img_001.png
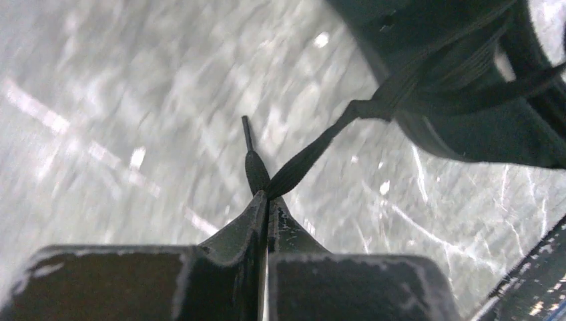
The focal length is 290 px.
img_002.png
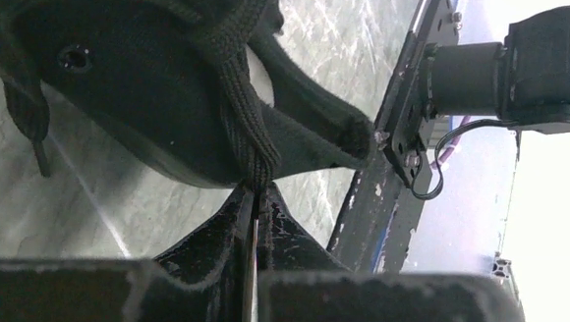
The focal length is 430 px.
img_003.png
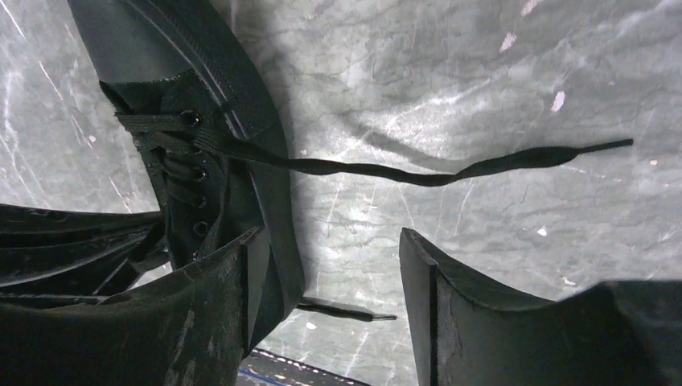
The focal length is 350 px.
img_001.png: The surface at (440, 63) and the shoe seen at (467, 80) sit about 1.4 cm from each other.
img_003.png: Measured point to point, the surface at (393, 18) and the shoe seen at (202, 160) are 11.7 cm apart.
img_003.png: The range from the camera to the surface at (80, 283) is 21.4 cm.
